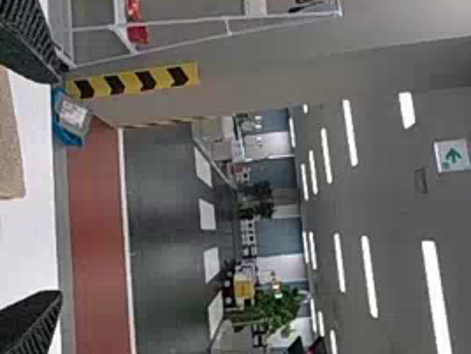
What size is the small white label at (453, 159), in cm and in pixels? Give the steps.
Real span: about 23.7 cm
Edge pixels: (453, 140), (453, 171)
Apparent span = 171 - 140 = 31 px
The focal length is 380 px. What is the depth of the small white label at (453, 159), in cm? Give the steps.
Depth = focal length * real span / apparent span = 380 * 23.7 / 31 = 290.5 cm
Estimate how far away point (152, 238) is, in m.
3.804
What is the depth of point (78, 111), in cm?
210.6
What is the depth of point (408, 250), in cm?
436.9
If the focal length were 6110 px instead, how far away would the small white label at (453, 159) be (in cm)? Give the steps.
Depth = focal length * real span / apparent span = 6110 * 23.7 / 31 = 4671.2 cm
